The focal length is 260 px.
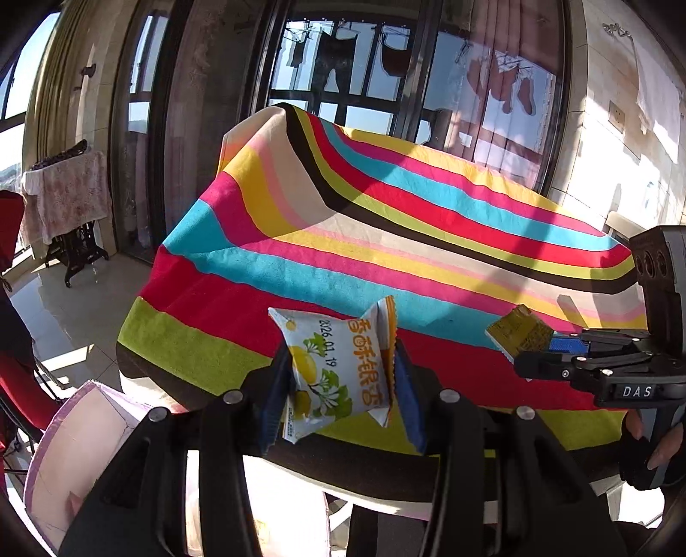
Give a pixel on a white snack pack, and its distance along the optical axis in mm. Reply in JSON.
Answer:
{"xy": [337, 373], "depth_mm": 98}

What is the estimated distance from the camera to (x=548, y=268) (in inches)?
17.73

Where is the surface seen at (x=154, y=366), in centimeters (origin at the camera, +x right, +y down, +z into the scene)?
(-12.4, 5.6, 13.6)

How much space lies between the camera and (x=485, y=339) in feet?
0.741

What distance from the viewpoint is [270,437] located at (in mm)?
72

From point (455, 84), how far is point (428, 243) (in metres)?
0.809

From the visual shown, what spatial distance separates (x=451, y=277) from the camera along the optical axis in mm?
330

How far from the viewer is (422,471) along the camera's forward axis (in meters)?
0.116

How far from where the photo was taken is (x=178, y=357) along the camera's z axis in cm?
14.6

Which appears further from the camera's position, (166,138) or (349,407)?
(166,138)

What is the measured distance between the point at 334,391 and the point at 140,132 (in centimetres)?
175.7

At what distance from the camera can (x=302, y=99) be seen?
170.5 centimetres

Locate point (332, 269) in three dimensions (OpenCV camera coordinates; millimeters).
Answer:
(-10, -14, 286)

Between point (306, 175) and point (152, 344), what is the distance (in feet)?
1.043

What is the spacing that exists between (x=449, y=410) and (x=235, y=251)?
10.67 inches

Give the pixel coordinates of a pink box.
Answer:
[73, 454]

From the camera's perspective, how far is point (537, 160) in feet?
2.465

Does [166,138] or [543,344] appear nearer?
[543,344]

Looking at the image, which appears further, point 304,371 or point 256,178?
point 256,178
